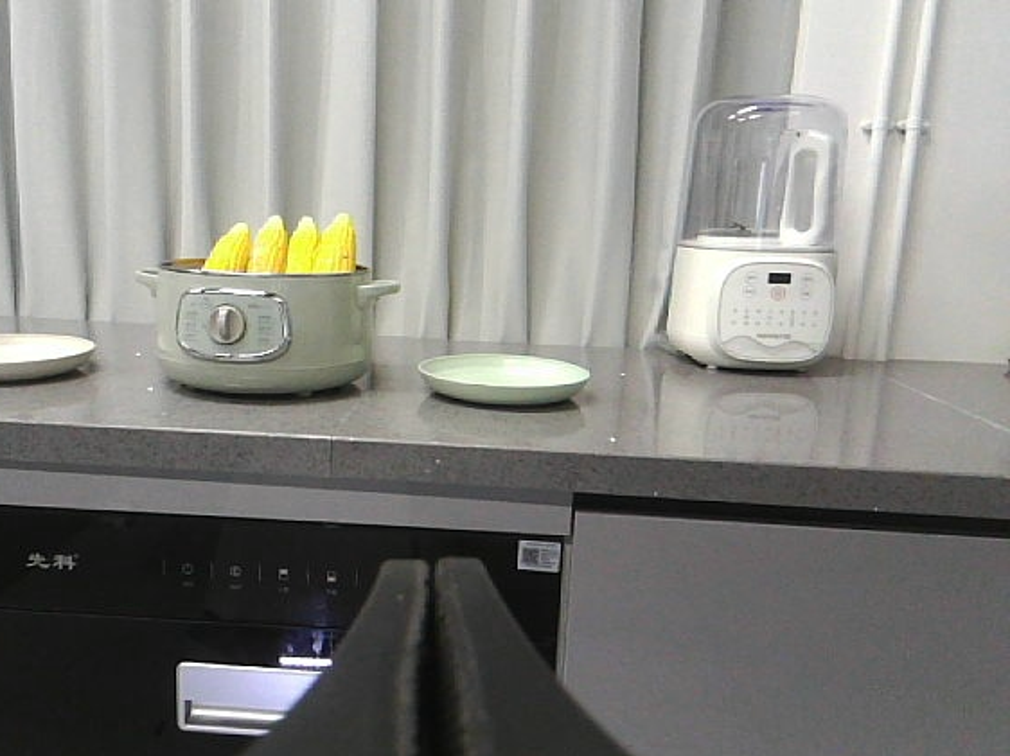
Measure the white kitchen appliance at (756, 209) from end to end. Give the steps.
Physical size ~ 35.2 cm
Edges: (746, 367), (764, 100)
Apparent size = sqrt((764 - 746)**2 + (367 - 100)**2) = 268 px
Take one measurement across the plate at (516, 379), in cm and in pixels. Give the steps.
Physical size ~ 17.4 cm
Edges: (426, 379), (586, 379)
Apparent size = 586 - 426 = 160 px
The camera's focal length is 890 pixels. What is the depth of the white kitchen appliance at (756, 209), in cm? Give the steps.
Distance = focal length * physical size / apparent size = 890 * 35.2 / 268 = 116.9 cm
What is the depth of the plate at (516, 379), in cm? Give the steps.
Distance = focal length * physical size / apparent size = 890 * 17.4 / 160 = 96.8 cm
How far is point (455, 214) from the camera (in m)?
1.39
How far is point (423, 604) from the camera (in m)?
0.10
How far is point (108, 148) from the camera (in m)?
1.38
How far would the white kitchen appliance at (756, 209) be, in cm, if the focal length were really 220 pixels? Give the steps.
Distance = focal length * physical size / apparent size = 220 * 35.2 / 268 = 28.9 cm
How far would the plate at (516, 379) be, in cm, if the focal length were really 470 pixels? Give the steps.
Distance = focal length * physical size / apparent size = 470 * 17.4 / 160 = 51.1 cm
